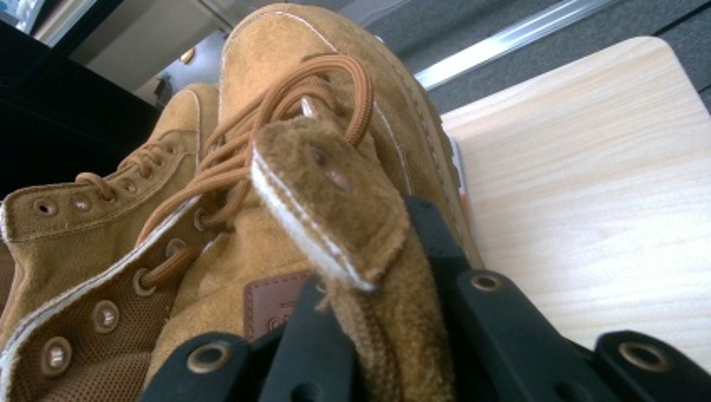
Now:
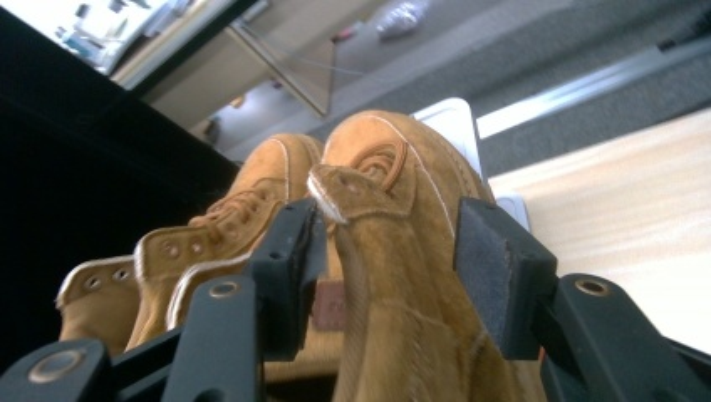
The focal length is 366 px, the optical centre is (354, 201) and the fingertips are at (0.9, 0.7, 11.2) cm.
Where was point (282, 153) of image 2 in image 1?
[194, 103]
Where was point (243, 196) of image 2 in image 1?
[147, 150]
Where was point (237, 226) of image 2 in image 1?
[136, 181]
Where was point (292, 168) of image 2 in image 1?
[204, 118]
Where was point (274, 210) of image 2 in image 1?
[182, 163]
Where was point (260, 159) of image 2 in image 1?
[172, 112]
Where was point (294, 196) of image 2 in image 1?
[205, 147]
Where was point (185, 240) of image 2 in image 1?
[65, 197]
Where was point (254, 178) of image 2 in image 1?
[163, 131]
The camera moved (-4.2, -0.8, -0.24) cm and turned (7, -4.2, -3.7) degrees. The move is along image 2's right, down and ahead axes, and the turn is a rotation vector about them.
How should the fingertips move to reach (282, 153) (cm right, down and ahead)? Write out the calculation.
Same point in image 1: (194, 103)
Lens distortion: small
Corrected for the turn = (194, 103) rotated by (-7, 4.2, 3.7) degrees = (233, 143)
Parallax in x = 233 - 282 = -49 px
Pixels from centre = 233 - 354 = -121 px
Depth = (focal length * move right - pixels from centre * move ahead) / parallax = (366 * (-4.2) - (-121) * (-0.24)) / (-49) = (-1537.2 - 29.04) / (-49) = -1566.24 / (-49) = 32.0 cm
Right of the camera = (x - centre x) * depth / focal length = (282 - 354) * 32.0 / 366 = -6.3 cm
Down from the camera = (y - centre y) * depth / focal length = (153 - 201) * 32.0 / 366 = -4.2 cm
Offset = (right, down, depth) - fingertips = (-6.3, -4.2, 32.0) - (0.9, 0.7, 11.2) = (-7.2, -4.9, 20.8) cm
Between the fingers? no
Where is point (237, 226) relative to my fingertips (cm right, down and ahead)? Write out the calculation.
Same point in image 1: (136, 181)
Lens distortion: small
Corrected for the turn = (136, 181) rotated by (-7, 4.2, 3.7) degrees = (171, 213)
Parallax in x = 171 - 237 = -66 px
Pixels from centre = 171 - 354 = -183 px
Depth = (focal length * move right - pixels from centre * move ahead) / parallax = (366 * (-4.2) - (-183) * (-0.24)) / (-66) = (-1537.2 - 43.92) / (-66) = -1581.12 / (-66) = 24.0 cm
Right of the camera = (x - centre x) * depth / focal length = (237 - 354) * 24.0 / 366 = -7.7 cm
Down from the camera = (y - centre y) * depth / focal length = (226 - 201) * 24.0 / 366 = 1.6 cm
Offset = (right, down, depth) - fingertips = (-7.7, 1.6, 24.0) - (0.9, 0.7, 11.2) = (-8.6, 0.9, 12.8) cm
Between the fingers? no
